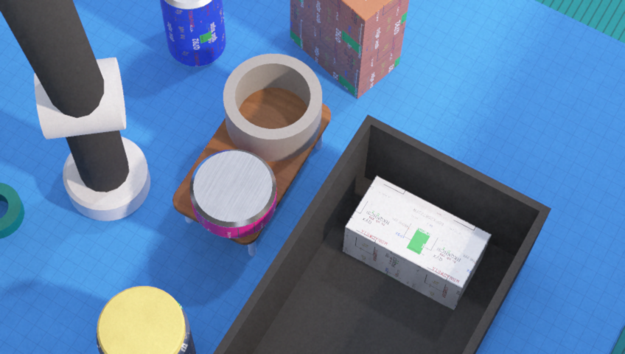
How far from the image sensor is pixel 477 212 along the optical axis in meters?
1.16

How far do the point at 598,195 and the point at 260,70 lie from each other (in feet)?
1.26

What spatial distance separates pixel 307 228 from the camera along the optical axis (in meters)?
1.09

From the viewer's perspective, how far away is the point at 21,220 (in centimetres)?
120.6

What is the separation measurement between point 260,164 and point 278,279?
0.12m

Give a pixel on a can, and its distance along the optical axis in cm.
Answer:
(233, 193), 111.9 cm

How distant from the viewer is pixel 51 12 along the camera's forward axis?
813 mm

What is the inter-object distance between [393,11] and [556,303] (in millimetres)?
342

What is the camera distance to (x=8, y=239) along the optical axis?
3.936 ft

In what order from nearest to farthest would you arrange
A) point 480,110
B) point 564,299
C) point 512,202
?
point 512,202 → point 564,299 → point 480,110

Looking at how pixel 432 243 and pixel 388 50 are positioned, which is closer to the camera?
pixel 432 243

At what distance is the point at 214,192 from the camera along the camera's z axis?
111.9 centimetres

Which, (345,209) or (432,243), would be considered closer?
(432,243)

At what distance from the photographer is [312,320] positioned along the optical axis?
1.16 meters

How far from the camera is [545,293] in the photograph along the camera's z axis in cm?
118.3

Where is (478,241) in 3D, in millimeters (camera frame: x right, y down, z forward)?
(164, 64, 1133)

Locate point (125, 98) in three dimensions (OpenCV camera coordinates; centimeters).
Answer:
(-20.7, -8.7, 127.6)

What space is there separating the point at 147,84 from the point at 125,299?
314 millimetres
